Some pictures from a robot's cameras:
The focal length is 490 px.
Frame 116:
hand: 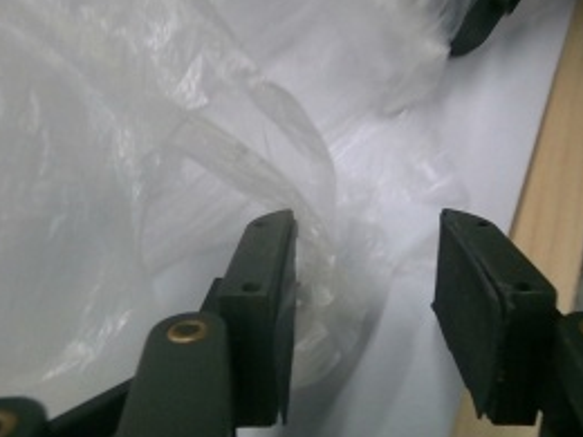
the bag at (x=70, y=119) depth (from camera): 0.169 m.
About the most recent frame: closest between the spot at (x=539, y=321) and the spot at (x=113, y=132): The spot at (x=539, y=321).
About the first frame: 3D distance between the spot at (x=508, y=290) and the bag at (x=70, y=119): 0.152 m.
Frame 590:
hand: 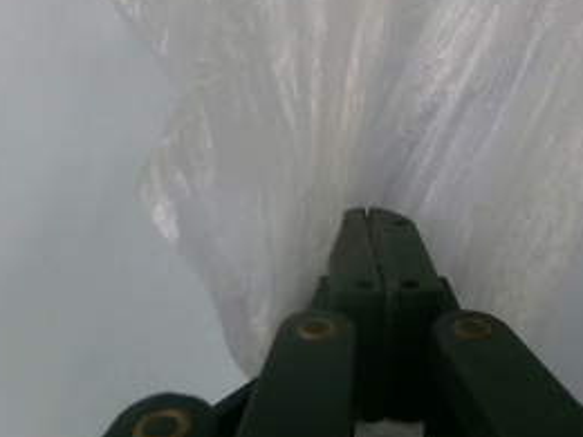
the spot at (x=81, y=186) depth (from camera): 0.131 m.
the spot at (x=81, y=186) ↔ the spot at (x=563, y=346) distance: 0.125 m.
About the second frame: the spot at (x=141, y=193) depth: 0.119 m.
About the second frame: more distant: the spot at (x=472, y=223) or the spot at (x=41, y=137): The spot at (x=41, y=137).
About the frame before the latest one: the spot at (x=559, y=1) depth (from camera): 0.193 m.
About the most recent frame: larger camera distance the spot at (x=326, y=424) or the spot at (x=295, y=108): The spot at (x=295, y=108).
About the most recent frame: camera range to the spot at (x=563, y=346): 0.107 m.
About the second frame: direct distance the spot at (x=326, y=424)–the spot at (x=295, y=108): 0.079 m.
